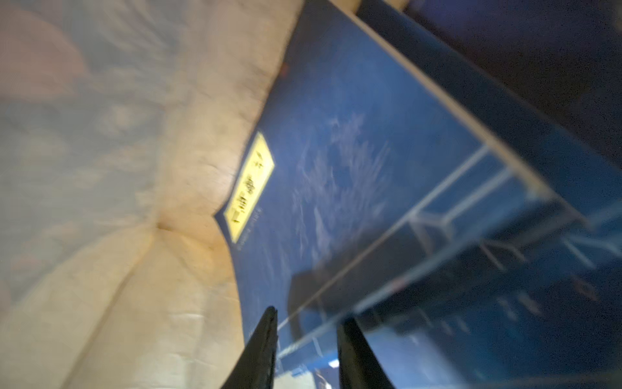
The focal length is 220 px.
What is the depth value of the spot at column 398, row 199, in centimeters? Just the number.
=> 7.5
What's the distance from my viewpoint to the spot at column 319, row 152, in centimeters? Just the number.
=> 10.2
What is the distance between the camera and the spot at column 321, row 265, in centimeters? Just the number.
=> 10.0
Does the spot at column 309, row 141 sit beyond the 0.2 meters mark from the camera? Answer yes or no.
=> No
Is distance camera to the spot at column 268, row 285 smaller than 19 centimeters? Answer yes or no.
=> Yes
